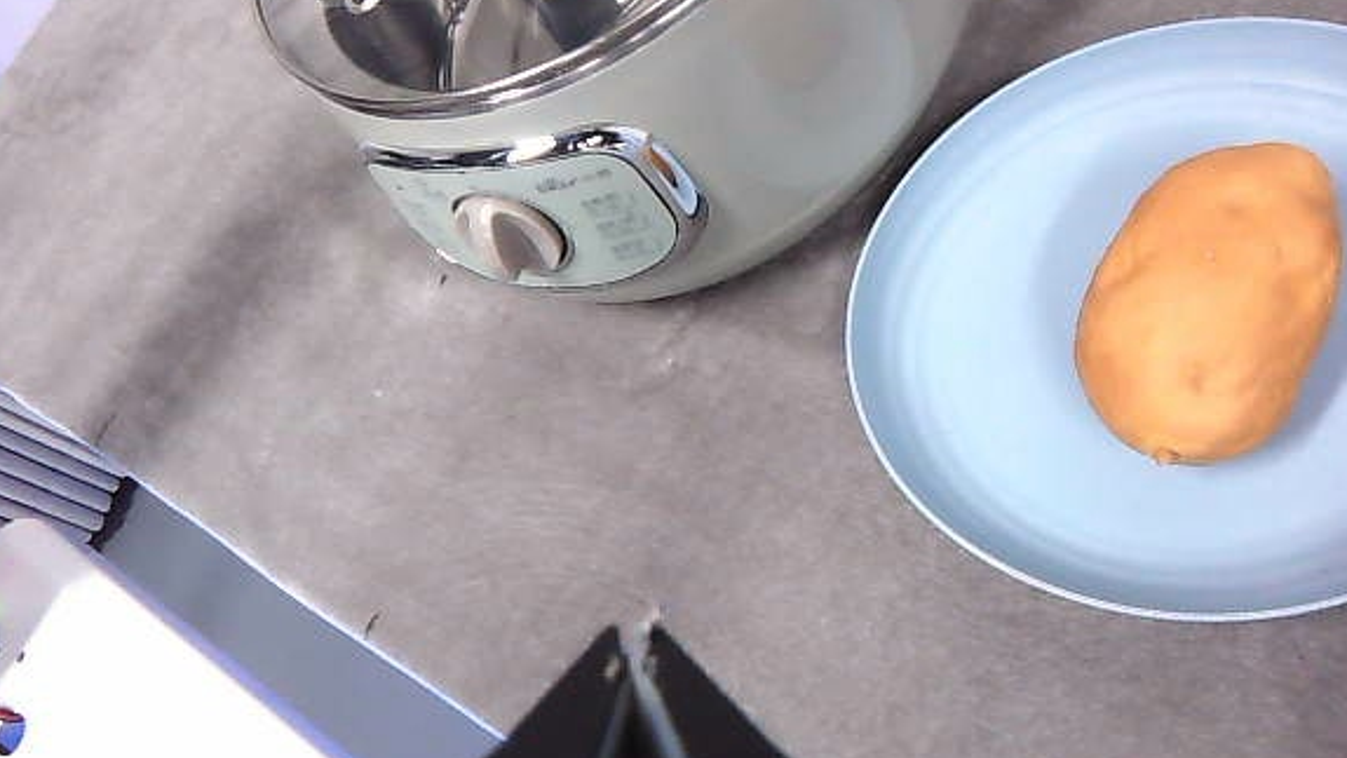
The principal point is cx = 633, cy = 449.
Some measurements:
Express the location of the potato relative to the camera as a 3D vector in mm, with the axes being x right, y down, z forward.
(151, -39, 280)
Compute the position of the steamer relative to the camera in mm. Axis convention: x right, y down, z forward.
(54, -110, 335)
